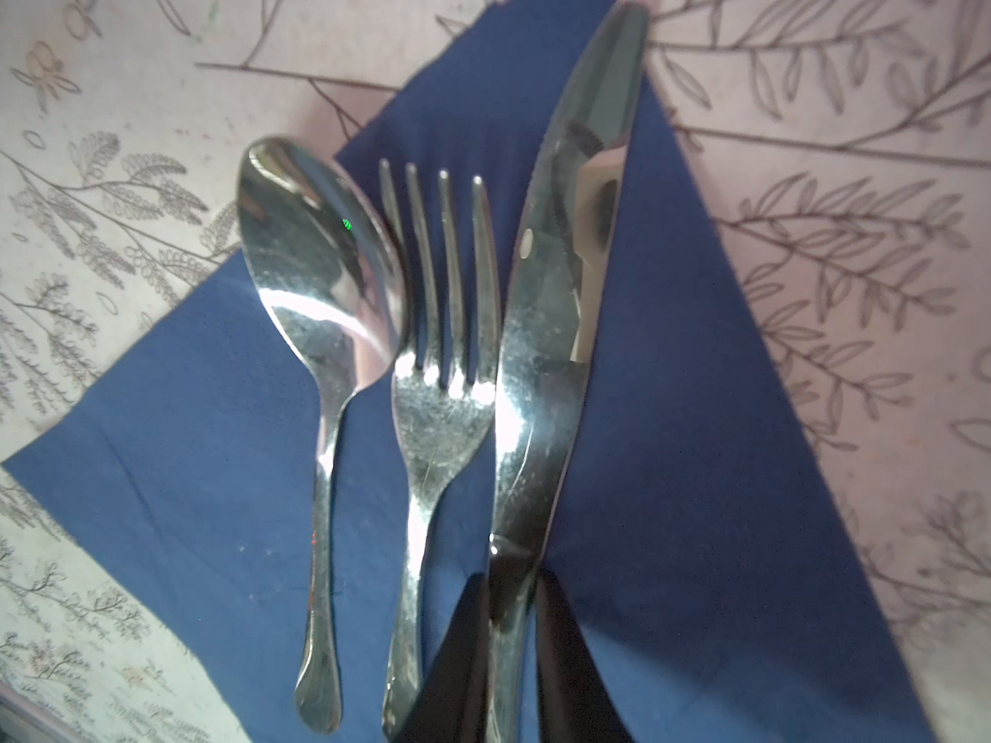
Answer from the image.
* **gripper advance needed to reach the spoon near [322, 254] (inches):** 0.5
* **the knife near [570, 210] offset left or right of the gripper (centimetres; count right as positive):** +1.1
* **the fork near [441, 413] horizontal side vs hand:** left
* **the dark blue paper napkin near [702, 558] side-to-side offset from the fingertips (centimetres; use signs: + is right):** +3.8
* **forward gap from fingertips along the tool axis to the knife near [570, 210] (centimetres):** 1.0
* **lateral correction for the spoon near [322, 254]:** left
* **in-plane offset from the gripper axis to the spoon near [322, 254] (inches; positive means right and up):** (-1.3, +2.8)
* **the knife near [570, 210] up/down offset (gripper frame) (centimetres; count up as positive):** +7.8
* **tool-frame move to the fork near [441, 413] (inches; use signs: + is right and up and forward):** (-0.5, +1.6, +0.4)
